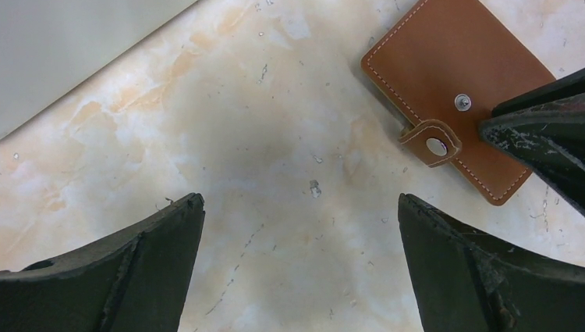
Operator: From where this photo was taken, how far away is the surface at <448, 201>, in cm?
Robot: 17.8 centimeters
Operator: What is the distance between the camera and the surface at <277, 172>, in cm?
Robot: 16.9 centimeters
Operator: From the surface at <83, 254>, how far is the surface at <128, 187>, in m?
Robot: 0.080 meters
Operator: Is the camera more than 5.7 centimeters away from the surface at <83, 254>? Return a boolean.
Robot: true
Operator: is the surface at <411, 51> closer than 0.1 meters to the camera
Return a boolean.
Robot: false
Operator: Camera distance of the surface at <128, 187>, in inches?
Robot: 6.3 inches
